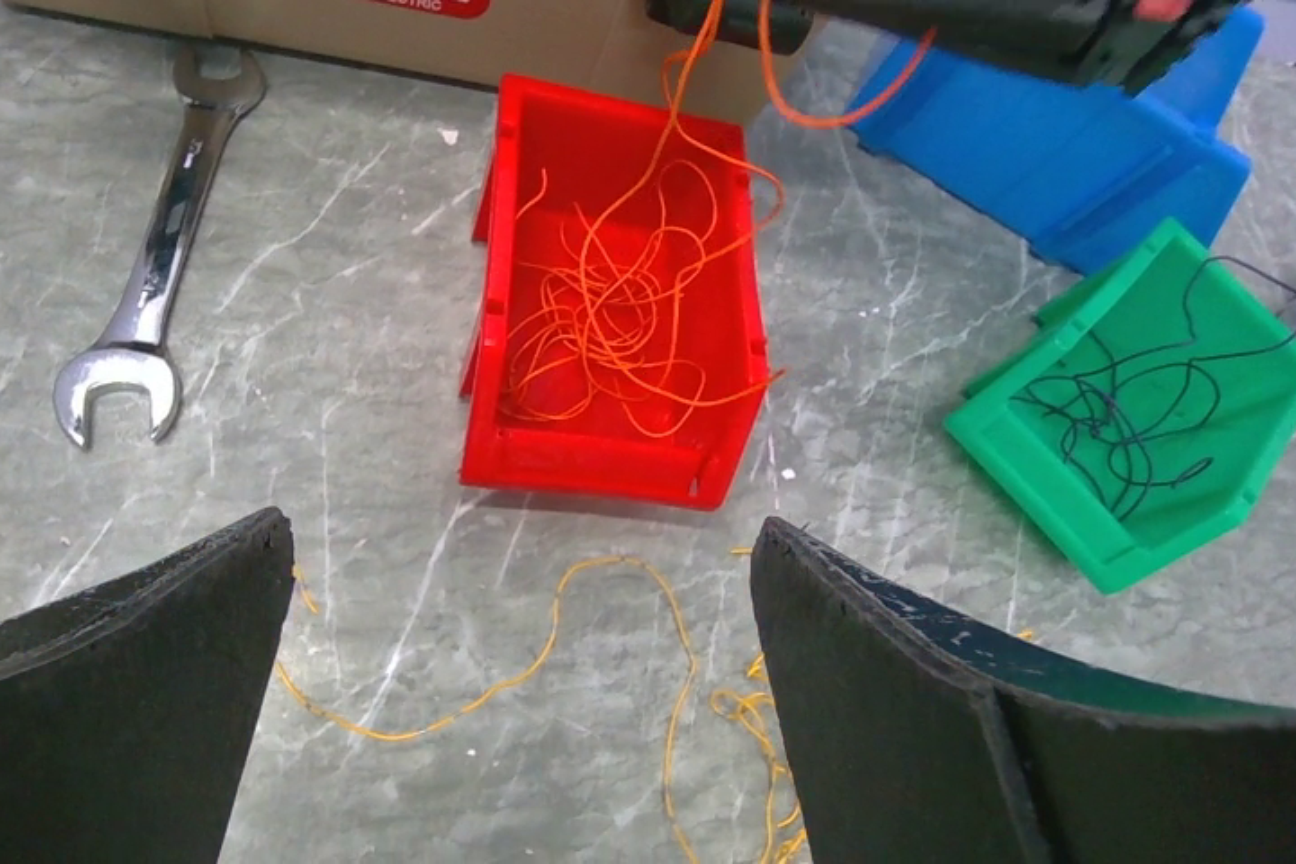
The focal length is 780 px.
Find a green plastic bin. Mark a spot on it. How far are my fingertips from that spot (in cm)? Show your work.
Where the fingertips would meet: pixel (522, 528), depth ≈ 14.9 cm
Green plastic bin: pixel (1125, 427), depth ≈ 47.1 cm
Forward = object depth - fingertip depth = 47.1 - 14.9 = 32.2 cm
Right of the fingertips ≈ 35.6 cm
Down from the fingertips ≈ -2.3 cm
Total distance = sqrt(forward^2 + right^2 + down^2) = sqrt(32.2^2 + 35.6^2 + (-2.3)^2) = 48.1 cm
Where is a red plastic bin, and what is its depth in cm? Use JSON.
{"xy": [575, 134], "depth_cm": 36.9}
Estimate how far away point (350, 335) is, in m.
0.37
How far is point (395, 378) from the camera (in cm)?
36.8
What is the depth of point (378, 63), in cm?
42.1
